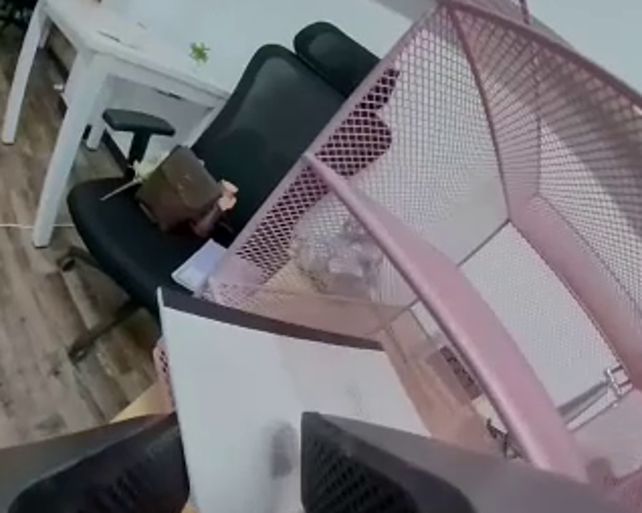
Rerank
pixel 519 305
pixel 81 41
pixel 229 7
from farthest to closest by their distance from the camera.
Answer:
pixel 229 7 → pixel 519 305 → pixel 81 41

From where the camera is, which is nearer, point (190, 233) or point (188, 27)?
point (190, 233)

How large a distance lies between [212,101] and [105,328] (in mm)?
871

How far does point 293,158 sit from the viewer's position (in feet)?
3.10

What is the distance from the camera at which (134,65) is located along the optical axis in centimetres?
64.6

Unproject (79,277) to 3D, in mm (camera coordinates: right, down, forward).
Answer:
(-865, 75, 873)

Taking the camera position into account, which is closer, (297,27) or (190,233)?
(190,233)

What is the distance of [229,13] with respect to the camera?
3.617 feet

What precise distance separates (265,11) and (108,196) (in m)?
1.01

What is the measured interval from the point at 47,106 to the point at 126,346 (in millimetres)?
1749

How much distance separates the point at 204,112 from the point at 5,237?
3.021 ft

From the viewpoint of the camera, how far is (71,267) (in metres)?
0.87

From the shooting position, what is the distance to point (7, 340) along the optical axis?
0.56 m

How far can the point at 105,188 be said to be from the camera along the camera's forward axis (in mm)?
655

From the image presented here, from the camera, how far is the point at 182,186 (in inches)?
27.77

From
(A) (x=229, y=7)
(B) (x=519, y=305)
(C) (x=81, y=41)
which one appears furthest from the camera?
(A) (x=229, y=7)

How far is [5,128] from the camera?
89.7 centimetres

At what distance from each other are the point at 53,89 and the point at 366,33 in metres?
2.15

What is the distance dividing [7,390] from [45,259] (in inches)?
20.20

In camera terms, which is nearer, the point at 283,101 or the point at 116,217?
the point at 116,217

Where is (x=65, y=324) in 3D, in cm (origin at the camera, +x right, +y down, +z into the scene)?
(-80.8, 22.3, 73.8)

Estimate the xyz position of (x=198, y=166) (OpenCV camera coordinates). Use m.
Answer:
(-0.301, -0.233, 0.710)

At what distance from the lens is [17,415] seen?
18.62 inches
